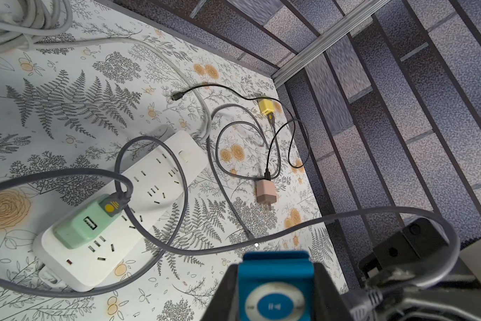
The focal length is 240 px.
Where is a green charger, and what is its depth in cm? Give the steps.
Pixel: (82, 227)
Edges: (83, 208), (100, 233)
Apparent span = √((100 − 83)² + (233 − 208)²) = 30 px
Physical span ≈ 2.6 cm
Distance = focal length × physical span ÷ apparent span = 240 × 2.6 ÷ 30 = 20.8 cm
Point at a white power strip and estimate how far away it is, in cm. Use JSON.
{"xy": [80, 267], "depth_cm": 23.5}
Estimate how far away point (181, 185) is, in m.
0.356
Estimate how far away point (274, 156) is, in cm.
64.1
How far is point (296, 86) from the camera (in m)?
0.871
